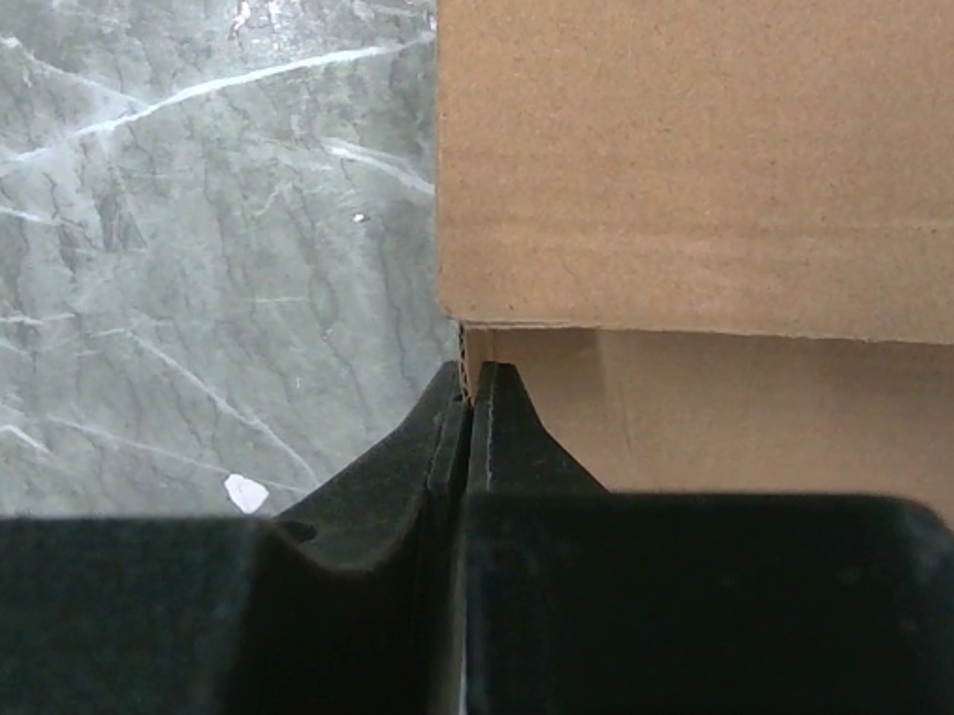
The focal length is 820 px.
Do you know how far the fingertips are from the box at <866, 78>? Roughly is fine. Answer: 0.08m, roughly.
